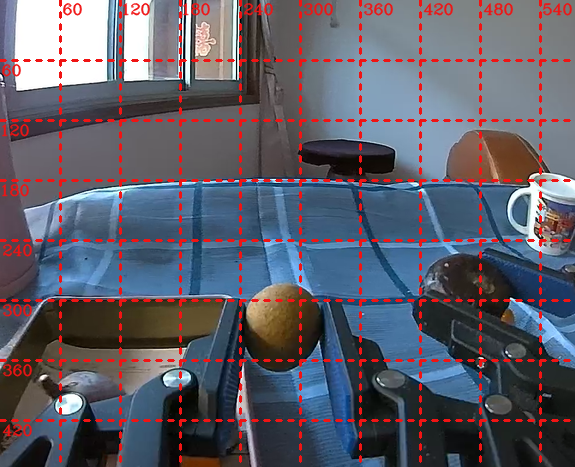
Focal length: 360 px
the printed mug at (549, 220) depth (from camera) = 399 mm.
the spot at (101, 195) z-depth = 428 mm.
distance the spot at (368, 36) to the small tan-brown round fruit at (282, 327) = 2652 mm.
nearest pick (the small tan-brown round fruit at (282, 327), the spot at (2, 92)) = The small tan-brown round fruit at (282, 327).
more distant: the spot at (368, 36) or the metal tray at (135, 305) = The spot at (368, 36).
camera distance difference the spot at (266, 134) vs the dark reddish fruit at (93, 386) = 2344 mm.
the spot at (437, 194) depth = 487 mm.
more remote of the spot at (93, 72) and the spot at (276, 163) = The spot at (276, 163).
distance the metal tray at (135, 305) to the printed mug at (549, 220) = 498 mm.
